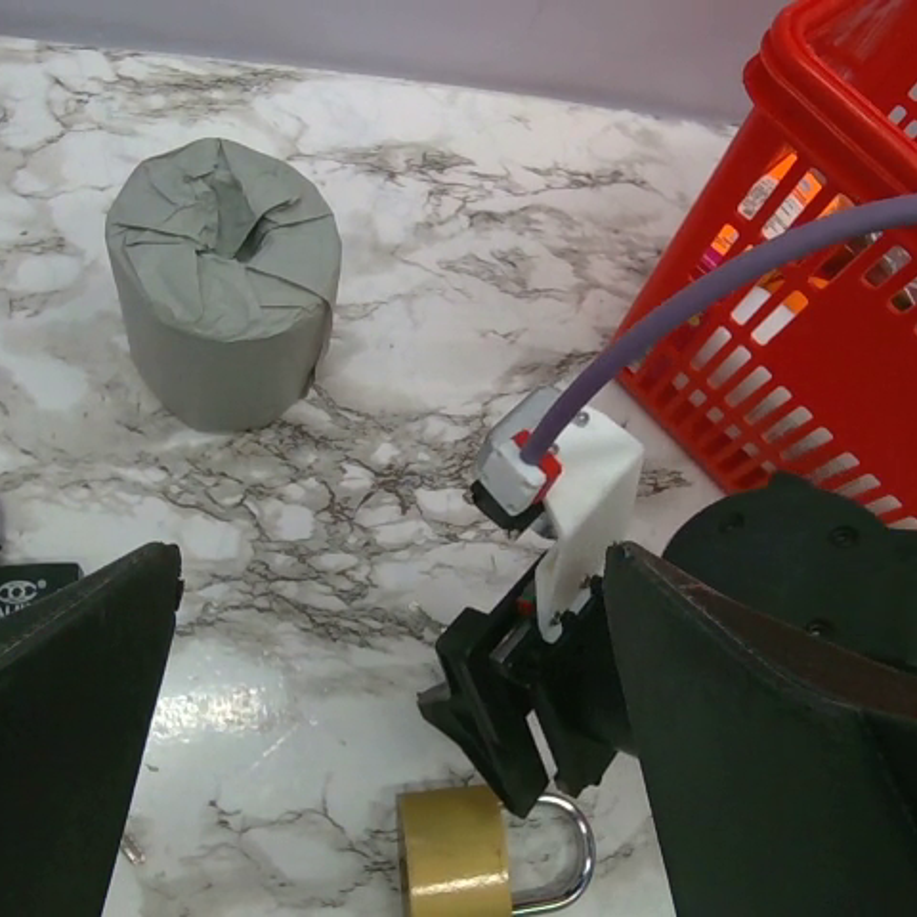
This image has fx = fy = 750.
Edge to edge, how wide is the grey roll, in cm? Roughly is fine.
about 10 centimetres

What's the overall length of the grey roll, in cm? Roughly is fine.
about 15 centimetres

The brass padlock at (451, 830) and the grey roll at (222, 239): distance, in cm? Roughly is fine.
about 30 centimetres

